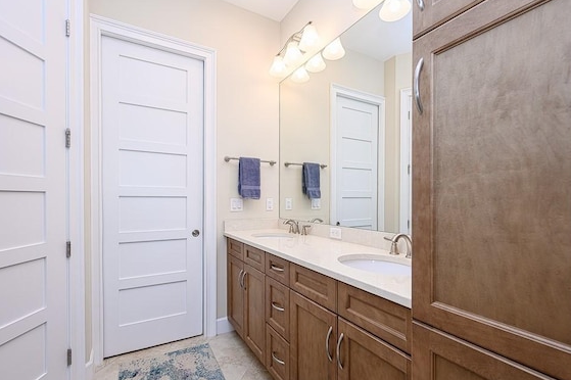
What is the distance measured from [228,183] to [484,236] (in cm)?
203

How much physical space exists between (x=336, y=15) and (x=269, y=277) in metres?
1.89

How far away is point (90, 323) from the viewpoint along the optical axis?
1.80 m

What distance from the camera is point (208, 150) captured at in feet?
7.67

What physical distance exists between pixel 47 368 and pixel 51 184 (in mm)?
988

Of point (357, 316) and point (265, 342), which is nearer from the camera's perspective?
point (357, 316)

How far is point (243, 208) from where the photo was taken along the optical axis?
2.50m

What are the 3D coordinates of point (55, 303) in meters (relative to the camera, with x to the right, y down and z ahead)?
(-1.27, 0.63, 1.52)

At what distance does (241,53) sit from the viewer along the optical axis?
2534 millimetres

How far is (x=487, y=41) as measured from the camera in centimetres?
65

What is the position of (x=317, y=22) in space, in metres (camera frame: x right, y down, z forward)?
(0.25, -1.32, 2.25)

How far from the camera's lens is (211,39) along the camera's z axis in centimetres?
239

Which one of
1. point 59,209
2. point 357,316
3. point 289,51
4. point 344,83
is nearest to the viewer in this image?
point 357,316

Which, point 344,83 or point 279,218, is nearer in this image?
point 344,83

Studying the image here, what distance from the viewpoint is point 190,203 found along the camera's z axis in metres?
2.30

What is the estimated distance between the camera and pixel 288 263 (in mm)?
1449

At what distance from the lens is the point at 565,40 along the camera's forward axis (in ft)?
1.75

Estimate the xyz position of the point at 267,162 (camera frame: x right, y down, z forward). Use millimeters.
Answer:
(-171, -249, 2600)

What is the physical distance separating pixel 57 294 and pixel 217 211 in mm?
1152

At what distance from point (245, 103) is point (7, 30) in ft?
5.05

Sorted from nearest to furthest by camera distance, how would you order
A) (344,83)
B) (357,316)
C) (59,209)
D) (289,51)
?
(357,316), (59,209), (344,83), (289,51)

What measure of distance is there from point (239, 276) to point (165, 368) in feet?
2.49
